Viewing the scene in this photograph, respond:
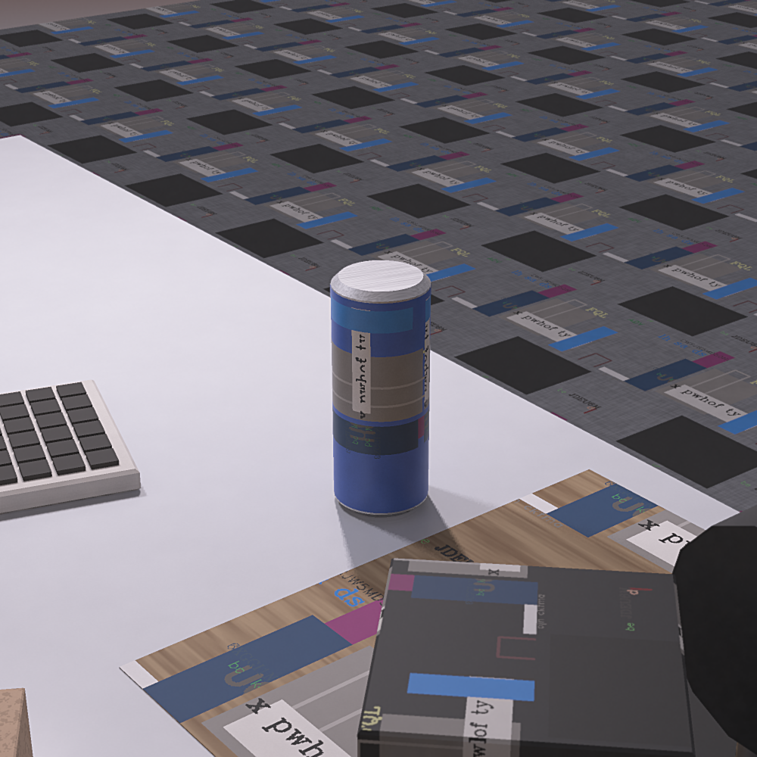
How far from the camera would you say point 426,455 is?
33.80 inches

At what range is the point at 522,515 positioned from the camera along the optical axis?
0.860 m

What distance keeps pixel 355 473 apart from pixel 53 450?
0.592 feet

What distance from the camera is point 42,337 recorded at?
3.557 ft

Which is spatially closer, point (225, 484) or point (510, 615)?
point (510, 615)

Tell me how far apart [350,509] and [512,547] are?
94 mm

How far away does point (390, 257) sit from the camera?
123.82 inches

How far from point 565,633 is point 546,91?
402.7 centimetres

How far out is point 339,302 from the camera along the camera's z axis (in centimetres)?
81.3

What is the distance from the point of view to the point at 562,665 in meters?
0.373

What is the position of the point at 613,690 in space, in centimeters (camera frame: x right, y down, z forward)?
(5.5, 7.3, 36.4)

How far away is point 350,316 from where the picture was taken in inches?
31.87

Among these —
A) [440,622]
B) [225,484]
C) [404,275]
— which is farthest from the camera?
[225,484]

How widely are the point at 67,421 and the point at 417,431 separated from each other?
227mm

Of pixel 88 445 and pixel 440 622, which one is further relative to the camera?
pixel 88 445

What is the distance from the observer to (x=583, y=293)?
2971mm

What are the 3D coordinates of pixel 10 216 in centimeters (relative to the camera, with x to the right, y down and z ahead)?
(-30.9, -13.7, 131.3)

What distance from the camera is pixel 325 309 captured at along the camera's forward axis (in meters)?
1.128

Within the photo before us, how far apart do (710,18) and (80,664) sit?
15.581 feet

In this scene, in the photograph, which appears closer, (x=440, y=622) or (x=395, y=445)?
(x=440, y=622)

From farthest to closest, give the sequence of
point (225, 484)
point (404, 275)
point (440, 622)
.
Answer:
point (225, 484)
point (404, 275)
point (440, 622)

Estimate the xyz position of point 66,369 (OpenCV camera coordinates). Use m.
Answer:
(-0.207, -0.006, 1.035)

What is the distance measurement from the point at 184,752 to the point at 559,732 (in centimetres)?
36.0
